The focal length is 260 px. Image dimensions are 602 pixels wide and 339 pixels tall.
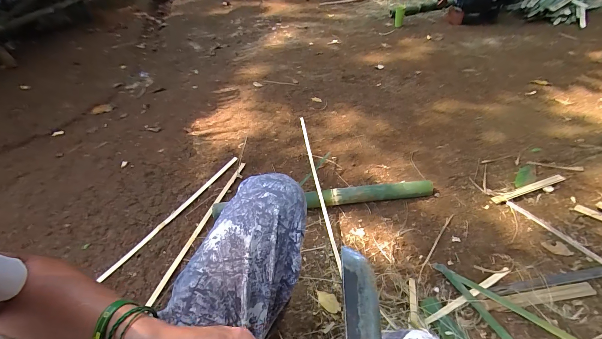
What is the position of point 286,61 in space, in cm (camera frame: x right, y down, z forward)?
(-11.1, -79.4, 193.3)

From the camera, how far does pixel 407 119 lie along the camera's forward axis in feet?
4.241

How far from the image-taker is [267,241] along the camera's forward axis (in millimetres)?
384

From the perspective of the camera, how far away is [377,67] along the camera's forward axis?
1.737 metres

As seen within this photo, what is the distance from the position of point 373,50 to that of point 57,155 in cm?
211.4

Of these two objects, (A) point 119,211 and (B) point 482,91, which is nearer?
(A) point 119,211

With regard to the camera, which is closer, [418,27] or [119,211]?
[119,211]

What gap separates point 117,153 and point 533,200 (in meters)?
1.767

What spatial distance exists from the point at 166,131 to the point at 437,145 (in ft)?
4.479

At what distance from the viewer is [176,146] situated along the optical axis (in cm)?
133.2

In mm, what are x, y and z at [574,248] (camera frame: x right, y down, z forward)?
(731, 212, 699)

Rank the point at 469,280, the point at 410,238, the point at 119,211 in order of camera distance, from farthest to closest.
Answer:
the point at 119,211 > the point at 410,238 > the point at 469,280

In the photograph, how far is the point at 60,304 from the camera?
28.6 centimetres

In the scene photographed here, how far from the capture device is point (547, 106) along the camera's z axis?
1238 millimetres

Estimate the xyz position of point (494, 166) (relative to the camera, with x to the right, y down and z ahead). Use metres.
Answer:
(0.717, -0.010, 0.967)

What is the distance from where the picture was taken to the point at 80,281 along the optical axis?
1.002 feet

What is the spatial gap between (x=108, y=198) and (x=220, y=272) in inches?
37.77

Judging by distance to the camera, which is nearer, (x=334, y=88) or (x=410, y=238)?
(x=410, y=238)

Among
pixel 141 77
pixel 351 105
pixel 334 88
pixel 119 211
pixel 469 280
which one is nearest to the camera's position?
pixel 469 280

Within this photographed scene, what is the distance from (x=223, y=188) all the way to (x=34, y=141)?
53.45 inches

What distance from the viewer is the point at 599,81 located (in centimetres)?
143.4

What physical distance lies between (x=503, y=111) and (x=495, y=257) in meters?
0.841

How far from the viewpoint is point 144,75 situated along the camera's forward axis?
6.728 ft
